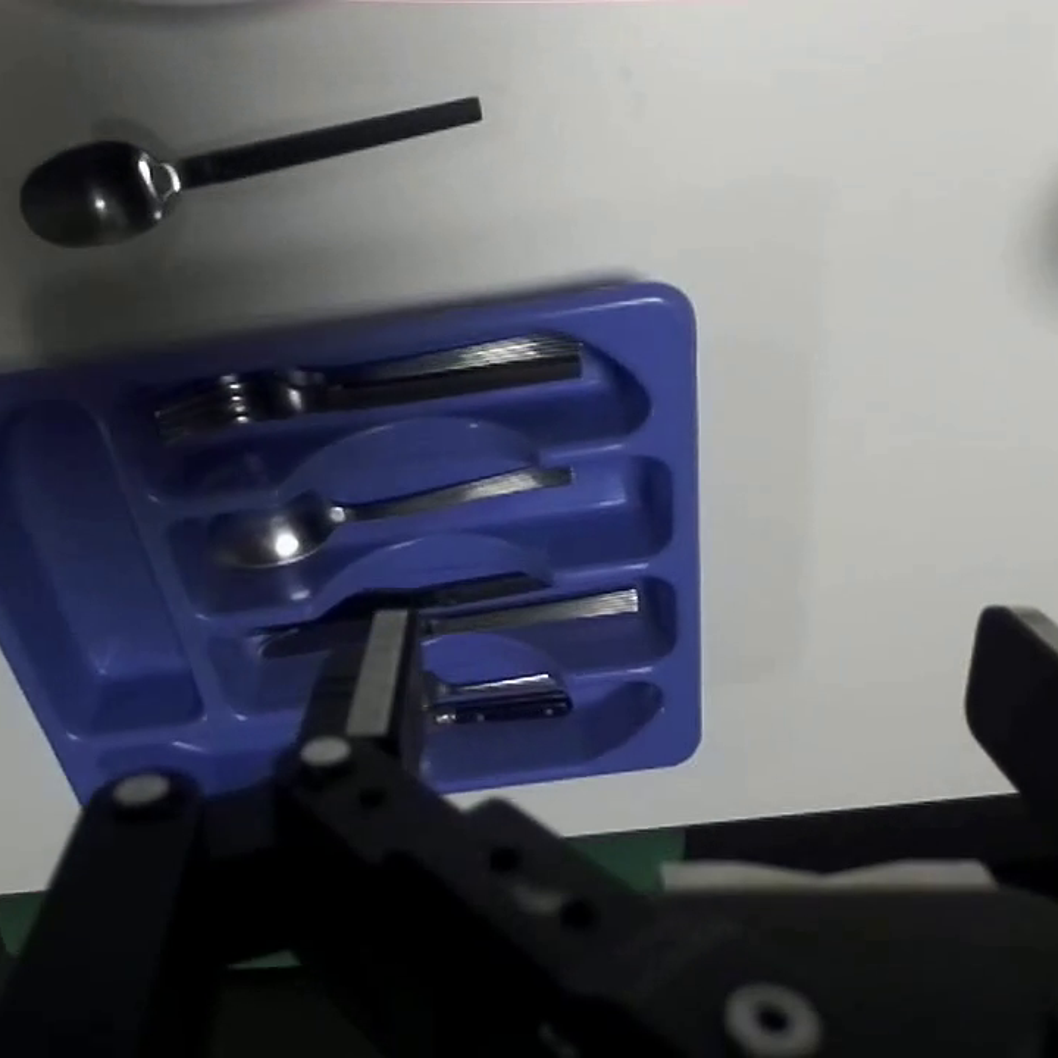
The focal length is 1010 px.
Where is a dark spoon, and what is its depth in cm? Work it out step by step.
Position in the image: (249, 156)
Edges: (22, 213), (477, 99)
Apparent size = √((477 - 22)² + (213 - 99)²) = 469 px
Real size ≈ 19.1 cm
Depth = focal length × real size / apparent size = 1010 × 19.1 / 469 = 41.1 cm
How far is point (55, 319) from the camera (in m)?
0.46
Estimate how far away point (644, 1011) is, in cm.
7.1
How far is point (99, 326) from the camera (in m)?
0.46
